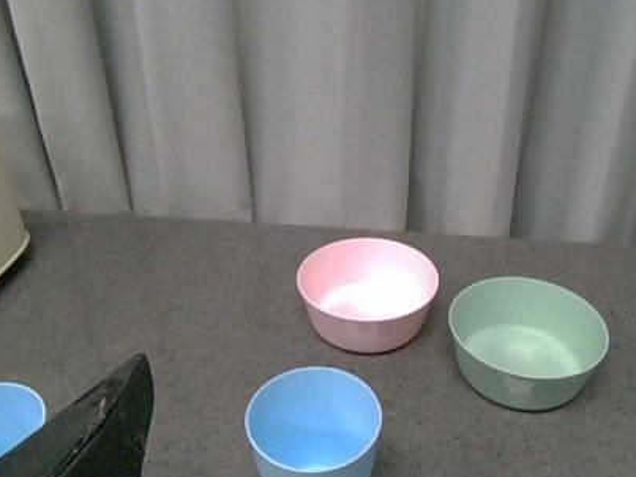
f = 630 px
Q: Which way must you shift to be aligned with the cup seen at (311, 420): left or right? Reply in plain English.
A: To bring the tool in line with the cup seen at (311, 420), nudge it left.
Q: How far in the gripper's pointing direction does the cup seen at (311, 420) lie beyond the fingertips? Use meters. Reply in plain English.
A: The cup seen at (311, 420) lies ahead of the gripper tips, along the gripper axis, by 0.211 m.
